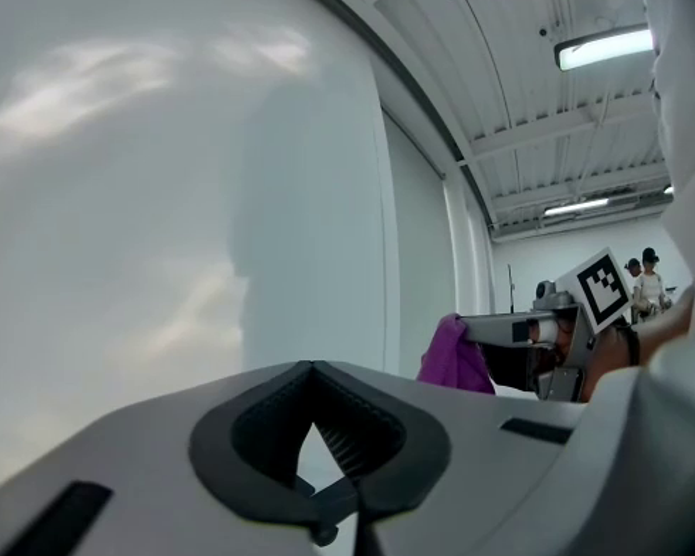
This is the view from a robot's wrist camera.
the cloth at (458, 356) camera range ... 22.3 cm
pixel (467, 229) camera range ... 218.4 cm
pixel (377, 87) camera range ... 123.6 cm
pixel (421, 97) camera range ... 152.7 cm
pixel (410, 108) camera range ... 144.3 cm
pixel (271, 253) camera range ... 38.0 cm
